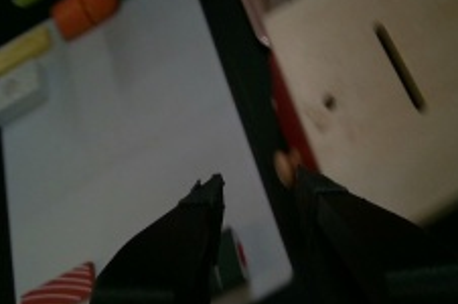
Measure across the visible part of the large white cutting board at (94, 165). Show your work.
Actual size ≈ 26.8 cm
Opposite edges: (8, 195), (238, 116)
Size in the image = sqrt((238 - 8)^2 + (195 - 116)^2) = 243 px
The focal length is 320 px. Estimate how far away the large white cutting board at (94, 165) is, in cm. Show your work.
Distance from the camera = focal length * actual size / size in the image = 320 * 26.8 / 243 = 35.3 cm
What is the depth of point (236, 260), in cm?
26.8
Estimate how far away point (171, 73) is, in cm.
36.6
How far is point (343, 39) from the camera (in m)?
0.224
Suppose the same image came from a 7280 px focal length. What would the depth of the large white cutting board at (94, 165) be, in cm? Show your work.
Distance from the camera = focal length * actual size / size in the image = 7280 * 26.8 / 243 = 802.9 cm
